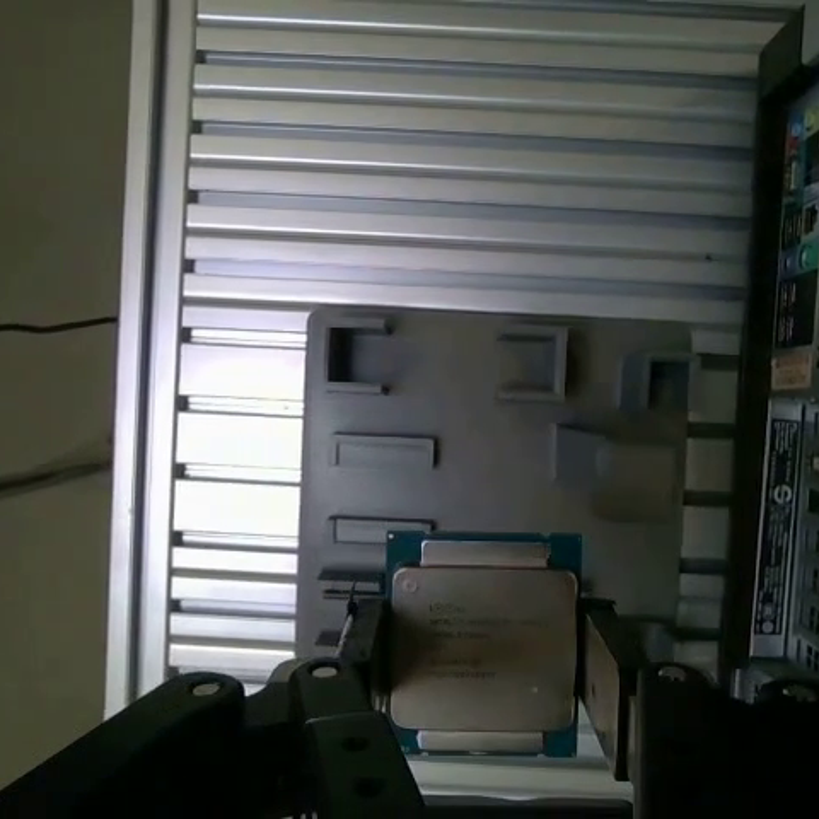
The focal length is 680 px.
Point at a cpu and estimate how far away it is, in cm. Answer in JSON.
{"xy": [483, 656], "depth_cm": 15.5}
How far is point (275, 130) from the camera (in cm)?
38.4
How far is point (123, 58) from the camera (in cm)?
119.8
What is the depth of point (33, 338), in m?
1.223
